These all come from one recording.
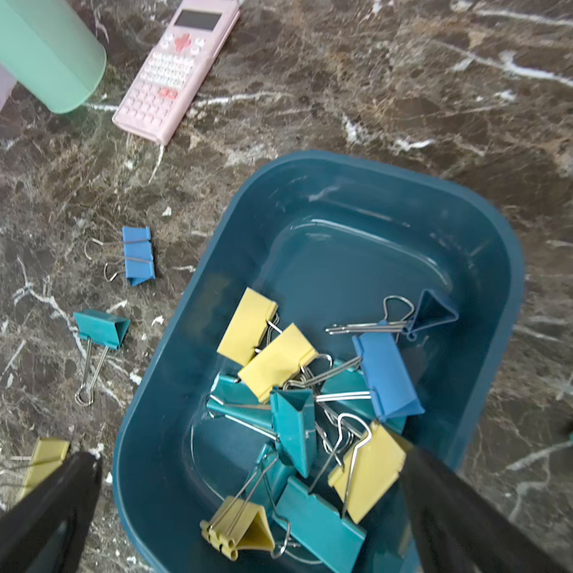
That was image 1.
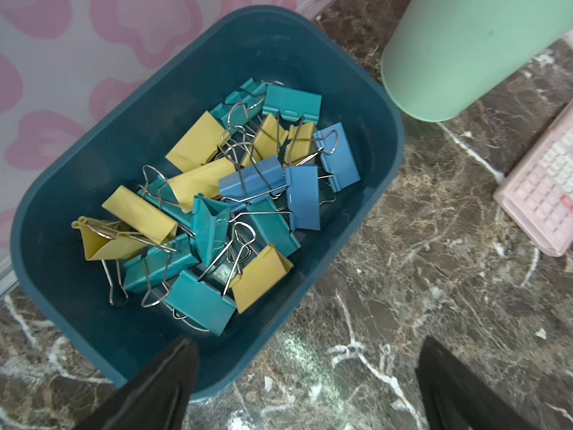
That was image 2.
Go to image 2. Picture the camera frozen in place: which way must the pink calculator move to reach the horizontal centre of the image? Left
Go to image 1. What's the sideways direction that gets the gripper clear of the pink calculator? Right
